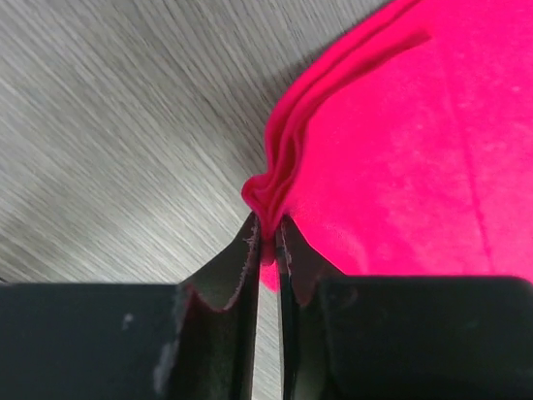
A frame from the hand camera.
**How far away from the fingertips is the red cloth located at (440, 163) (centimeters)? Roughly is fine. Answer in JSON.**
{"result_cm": 10}

